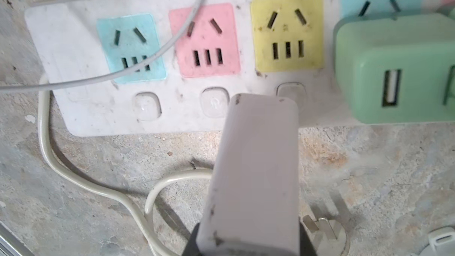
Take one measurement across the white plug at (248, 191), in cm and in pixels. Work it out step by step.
Real size ≈ 2.7 cm
Opposite edges: (208, 187), (298, 196)
Apparent size = √((298 - 208)² + (196 - 187)²) = 90 px
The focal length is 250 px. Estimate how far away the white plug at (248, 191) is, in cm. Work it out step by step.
Distance = focal length × real size / apparent size = 250 × 2.7 / 90 = 7.5 cm
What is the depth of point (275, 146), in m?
0.083
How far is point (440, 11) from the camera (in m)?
0.108
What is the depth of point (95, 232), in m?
0.240
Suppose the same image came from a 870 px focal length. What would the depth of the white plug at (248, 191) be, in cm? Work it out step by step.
Distance = focal length × real size / apparent size = 870 × 2.7 / 90 = 26.1 cm
